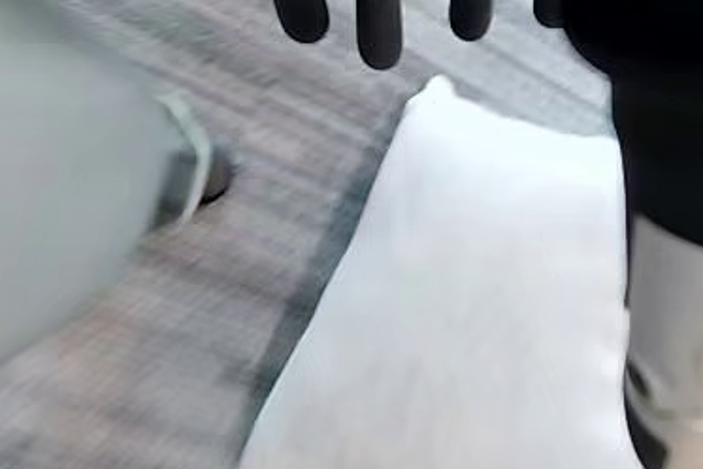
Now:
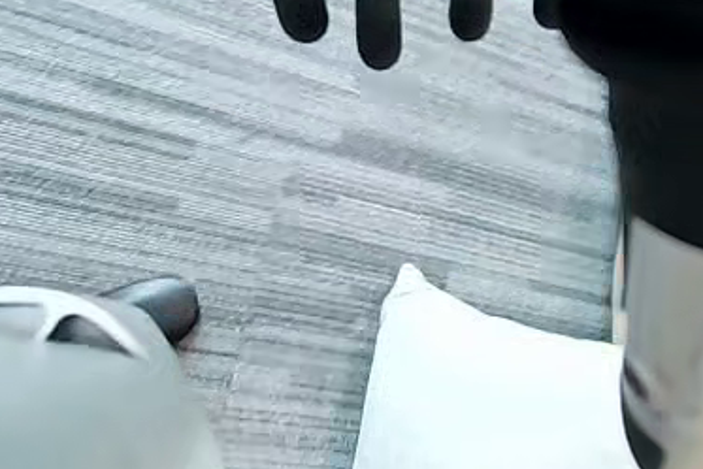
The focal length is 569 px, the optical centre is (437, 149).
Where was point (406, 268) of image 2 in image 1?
[435, 86]
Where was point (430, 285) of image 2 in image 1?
[457, 110]
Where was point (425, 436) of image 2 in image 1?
[431, 213]
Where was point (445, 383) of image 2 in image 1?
[462, 171]
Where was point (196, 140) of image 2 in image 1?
out of view
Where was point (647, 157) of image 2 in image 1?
on the gripper
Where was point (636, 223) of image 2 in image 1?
on the gripper
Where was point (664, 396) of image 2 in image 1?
on the gripper
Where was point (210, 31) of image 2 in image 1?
out of view
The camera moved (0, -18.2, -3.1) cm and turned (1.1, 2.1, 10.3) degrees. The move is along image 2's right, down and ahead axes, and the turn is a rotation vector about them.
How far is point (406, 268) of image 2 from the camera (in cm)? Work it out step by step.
In image 1: (435, 86)
Lens distortion: small
Without the rotation = (435, 86) rotated by (-1.1, -2.1, -10.3) degrees = (404, 100)
Disparity in y = 100 - 268 = -168 px
Pixels from centre = 100 - 149 = -49 px
Depth = (focal length * move down - pixels from centre * move ahead) / disparity = (569 * (-18.2) - (-49) * (-3.1)) / (-168) = (-10355.8 - 151.9) / (-168) = -10507.7 / (-168) = 62.5 cm
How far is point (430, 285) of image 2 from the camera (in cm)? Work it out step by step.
In image 1: (457, 110)
Lens distortion: small
Without the rotation = (457, 110) rotated by (-1.1, -2.1, -10.3) degrees = (430, 120)
Disparity in y = 120 - 285 = -165 px
Pixels from centre = 120 - 149 = -29 px
Depth = (focal length * move down - pixels from centre * move ahead) / disparity = (569 * (-18.2) - (-29) * (-3.1)) / (-165) = (-10355.8 - 89.9) / (-165) = -10445.7 / (-165) = 63.3 cm
